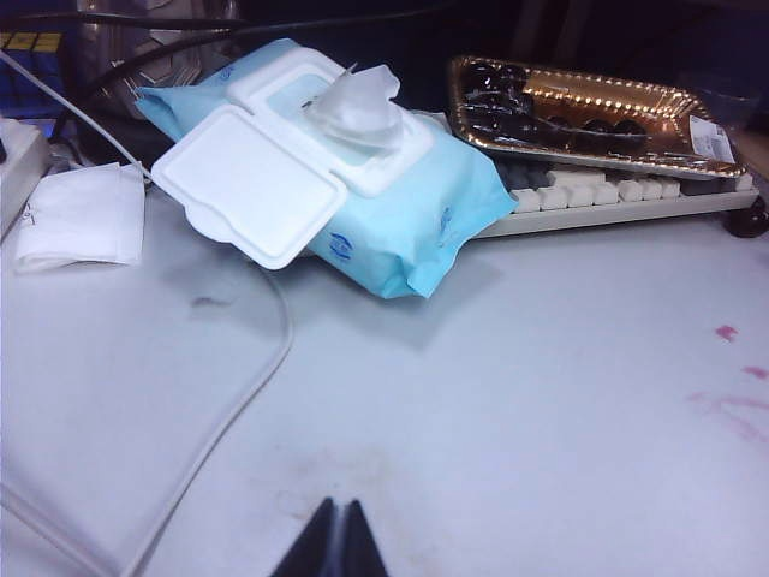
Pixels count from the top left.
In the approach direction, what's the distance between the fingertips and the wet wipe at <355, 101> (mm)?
294 mm or so.
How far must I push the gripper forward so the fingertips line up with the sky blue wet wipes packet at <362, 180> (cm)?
Close to 23.9 cm.
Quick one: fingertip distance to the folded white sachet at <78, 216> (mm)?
Looks like 345 mm.
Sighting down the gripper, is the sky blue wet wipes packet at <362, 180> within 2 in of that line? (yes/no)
Yes.
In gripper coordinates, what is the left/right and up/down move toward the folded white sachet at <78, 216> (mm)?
Move the gripper 202 mm to the left and 54 mm down.
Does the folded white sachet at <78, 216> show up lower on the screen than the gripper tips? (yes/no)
No.
